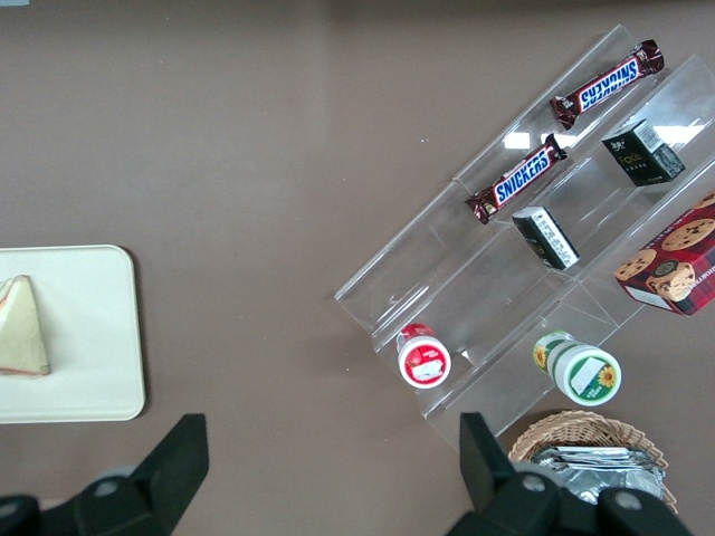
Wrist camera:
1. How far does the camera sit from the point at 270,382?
62.9 cm
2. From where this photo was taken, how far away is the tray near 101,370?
63.4 cm
